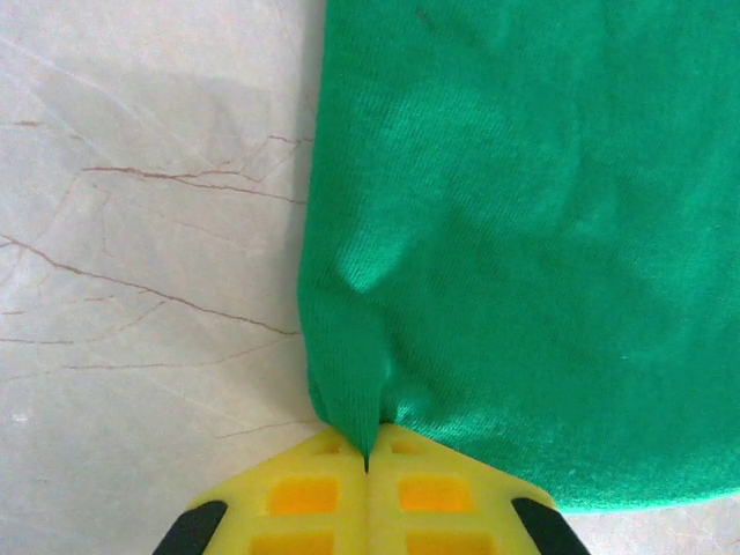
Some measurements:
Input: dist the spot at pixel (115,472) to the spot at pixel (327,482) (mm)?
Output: 40 mm
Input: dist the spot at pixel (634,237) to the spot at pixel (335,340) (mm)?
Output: 80 mm
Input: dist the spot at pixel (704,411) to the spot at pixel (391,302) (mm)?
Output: 114 mm
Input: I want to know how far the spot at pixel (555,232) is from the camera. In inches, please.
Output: 4.0 in
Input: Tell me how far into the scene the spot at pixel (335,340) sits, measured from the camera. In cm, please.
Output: 8.6 cm
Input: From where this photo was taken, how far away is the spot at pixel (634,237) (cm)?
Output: 11.2 cm
